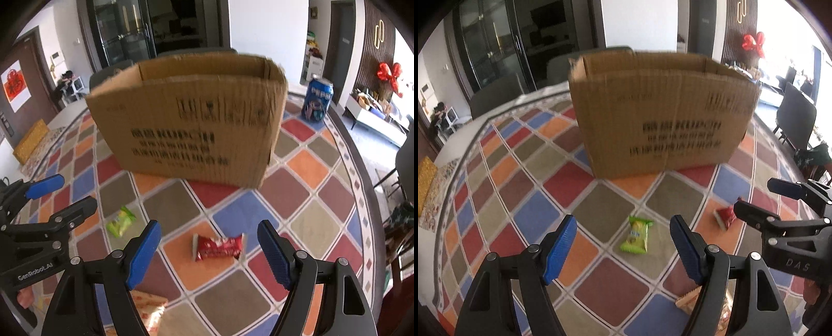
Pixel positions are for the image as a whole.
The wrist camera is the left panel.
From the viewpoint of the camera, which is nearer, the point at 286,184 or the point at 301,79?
the point at 286,184

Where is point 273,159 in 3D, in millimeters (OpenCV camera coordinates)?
(105, -30, 246)

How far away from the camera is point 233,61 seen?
193 mm

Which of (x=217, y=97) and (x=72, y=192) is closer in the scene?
(x=217, y=97)

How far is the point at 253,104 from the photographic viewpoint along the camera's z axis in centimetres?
11.2

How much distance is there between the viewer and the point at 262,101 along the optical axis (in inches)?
4.26

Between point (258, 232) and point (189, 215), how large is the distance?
0.111 m

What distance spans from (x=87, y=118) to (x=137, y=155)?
45.3 cm

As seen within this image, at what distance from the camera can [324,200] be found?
19.4 centimetres

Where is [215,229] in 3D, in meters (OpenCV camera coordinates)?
(0.007, 0.063, 0.189)

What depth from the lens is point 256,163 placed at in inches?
6.61

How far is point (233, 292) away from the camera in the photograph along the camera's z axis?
0.466 feet

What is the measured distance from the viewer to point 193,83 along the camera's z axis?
4.28 inches

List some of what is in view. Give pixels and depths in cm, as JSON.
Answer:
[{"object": "pale orange-patterned wrapper", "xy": [150, 307], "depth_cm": 12.1}, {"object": "blue snack canister", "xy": [317, 100], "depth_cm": 25.6}, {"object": "red foil snack packet", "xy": [218, 246], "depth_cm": 15.8}]

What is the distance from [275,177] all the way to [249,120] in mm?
129

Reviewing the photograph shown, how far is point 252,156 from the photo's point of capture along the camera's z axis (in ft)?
0.523

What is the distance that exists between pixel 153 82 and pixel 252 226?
0.622 feet
